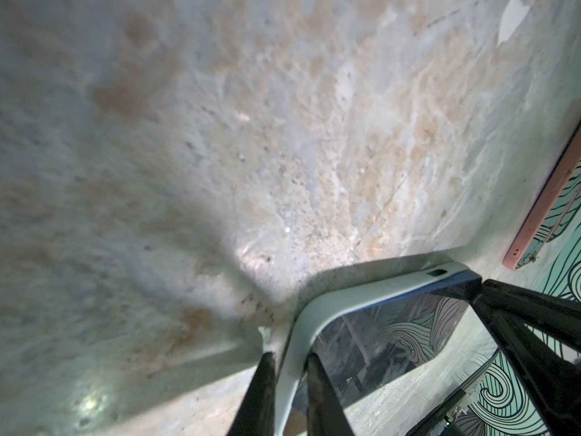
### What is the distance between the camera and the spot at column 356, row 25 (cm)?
Approx. 6.4 centimeters

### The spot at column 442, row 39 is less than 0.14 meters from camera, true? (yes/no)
Yes

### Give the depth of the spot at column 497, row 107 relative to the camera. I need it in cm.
Approx. 12.0 centimeters

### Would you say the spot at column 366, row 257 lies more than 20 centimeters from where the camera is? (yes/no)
No

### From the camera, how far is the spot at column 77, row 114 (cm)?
Approx. 4.2 centimeters

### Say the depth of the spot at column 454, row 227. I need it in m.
Approx. 0.150 meters

